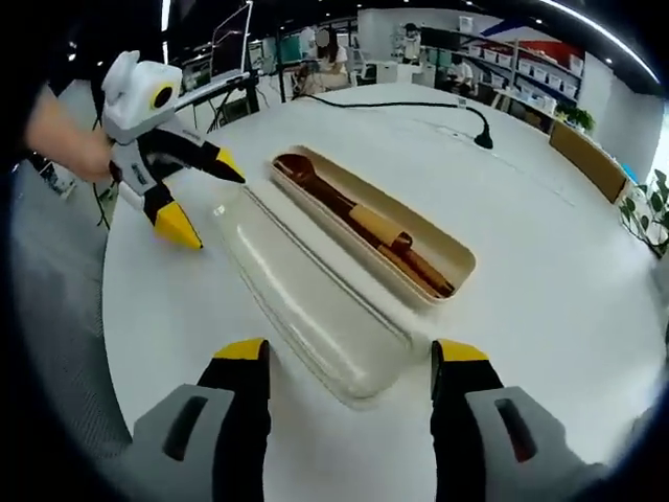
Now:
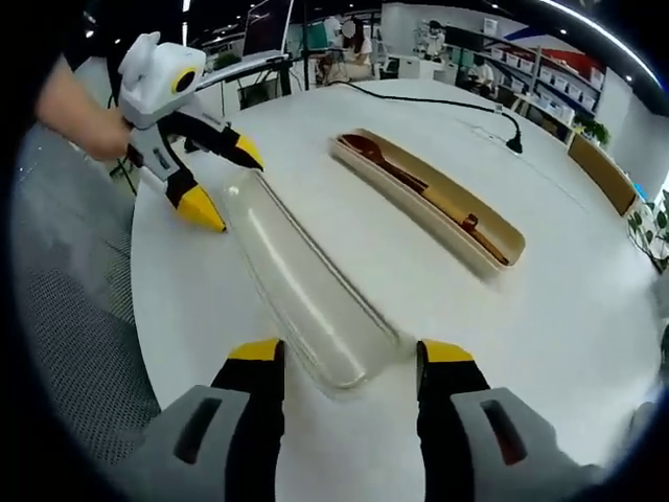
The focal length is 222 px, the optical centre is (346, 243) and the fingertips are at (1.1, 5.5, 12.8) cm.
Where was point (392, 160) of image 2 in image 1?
[325, 177]
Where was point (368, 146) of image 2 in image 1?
[301, 166]
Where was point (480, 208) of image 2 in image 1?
[418, 224]
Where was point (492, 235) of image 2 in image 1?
[435, 253]
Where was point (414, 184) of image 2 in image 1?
[342, 203]
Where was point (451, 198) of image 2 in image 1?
[383, 214]
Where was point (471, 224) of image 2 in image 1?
[406, 243]
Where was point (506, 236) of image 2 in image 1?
[453, 254]
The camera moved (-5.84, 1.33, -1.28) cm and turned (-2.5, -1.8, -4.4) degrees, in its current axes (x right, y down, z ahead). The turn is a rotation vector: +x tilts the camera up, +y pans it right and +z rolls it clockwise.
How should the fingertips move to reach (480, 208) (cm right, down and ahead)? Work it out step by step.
Same point in image 1: (418, 224)
Lens distortion: too large to triangulate
Estimated depth ≈ 16.9 cm
Right of the camera ≈ 11.8 cm
Down from the camera ≈ -3.1 cm
Offset = (right, down, depth) - fingertips = (11.8, -3.1, 16.9) - (1.1, 5.5, 12.8) = (10.7, -8.6, 4.1) cm
Would closing now pinch that exact spot? no
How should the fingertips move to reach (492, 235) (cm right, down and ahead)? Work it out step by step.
Same point in image 1: (435, 253)
Lens distortion: too large to triangulate
Estimated depth ≈ 15.8 cm
Right of the camera ≈ 12.4 cm
Down from the camera ≈ -0.6 cm
Offset = (right, down, depth) - fingertips = (12.4, -0.6, 15.8) - (1.1, 5.5, 12.8) = (11.3, -6.1, 3.0) cm
Would closing now pinch that exact spot? no
